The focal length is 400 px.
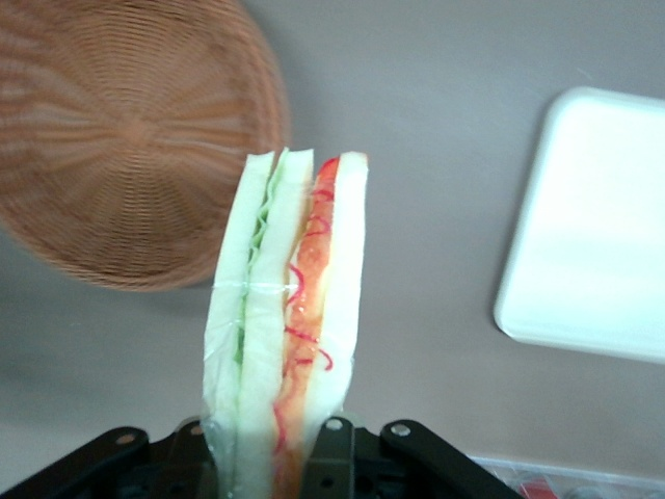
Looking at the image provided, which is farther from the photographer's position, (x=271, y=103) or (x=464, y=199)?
(x=464, y=199)

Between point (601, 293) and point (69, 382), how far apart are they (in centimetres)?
61.3

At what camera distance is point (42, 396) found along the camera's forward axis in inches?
18.52

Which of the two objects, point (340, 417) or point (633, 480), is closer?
point (340, 417)

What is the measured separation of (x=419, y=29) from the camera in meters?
0.379

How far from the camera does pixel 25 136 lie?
0.379 m

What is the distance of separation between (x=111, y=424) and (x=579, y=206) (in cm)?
58.5

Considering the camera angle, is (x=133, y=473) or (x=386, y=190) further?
(x=386, y=190)

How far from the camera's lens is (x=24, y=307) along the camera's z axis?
1.455ft

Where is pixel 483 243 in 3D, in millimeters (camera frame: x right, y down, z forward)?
(158, -12, 430)

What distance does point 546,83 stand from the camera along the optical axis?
0.391 m

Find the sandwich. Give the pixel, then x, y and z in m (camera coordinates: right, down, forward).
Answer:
[290, 312], at (-0.014, 0.017, 0.123)

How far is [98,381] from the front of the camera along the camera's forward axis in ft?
1.531

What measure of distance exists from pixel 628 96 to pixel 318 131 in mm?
306

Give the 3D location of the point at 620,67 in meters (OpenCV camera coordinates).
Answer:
(0.276, -0.182, 0.388)

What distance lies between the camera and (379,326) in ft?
1.486

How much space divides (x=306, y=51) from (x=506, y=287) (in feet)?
1.050

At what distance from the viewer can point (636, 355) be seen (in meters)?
0.460
